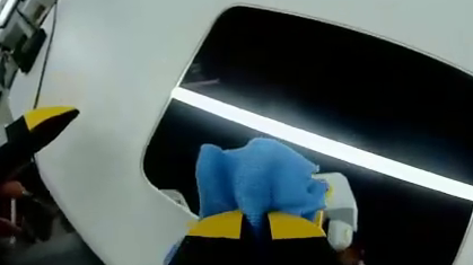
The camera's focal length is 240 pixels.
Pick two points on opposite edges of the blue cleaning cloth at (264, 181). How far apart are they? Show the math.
Actual size ≈ 6.0 cm
Edge pixels: (198, 188), (311, 177)
Size in pixels = √((311 − 198)² + (188 − 177)²) = 114 px
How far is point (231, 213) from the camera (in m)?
0.101
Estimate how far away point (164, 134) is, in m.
0.169
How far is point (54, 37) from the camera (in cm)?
32.6
